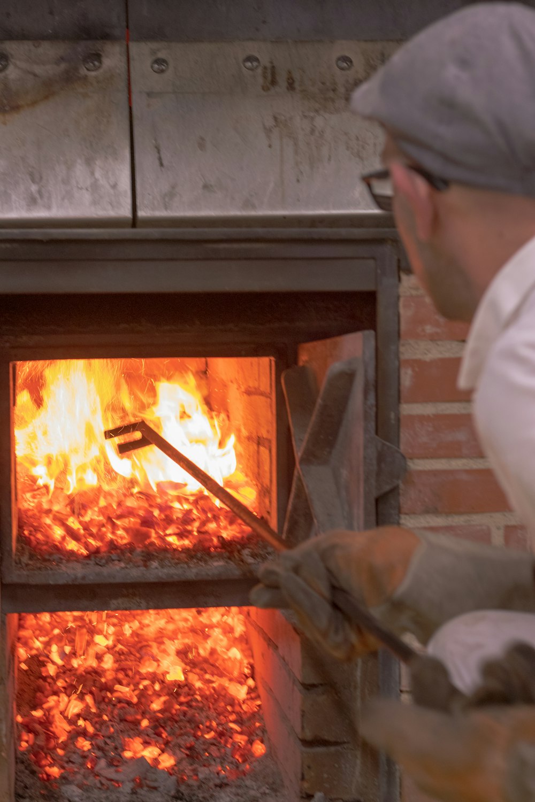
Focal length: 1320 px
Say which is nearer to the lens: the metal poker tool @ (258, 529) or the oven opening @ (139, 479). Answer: the metal poker tool
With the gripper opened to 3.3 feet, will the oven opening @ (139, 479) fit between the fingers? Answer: yes
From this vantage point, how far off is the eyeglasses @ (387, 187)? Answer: around 6 feet
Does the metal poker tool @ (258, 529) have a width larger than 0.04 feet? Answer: yes
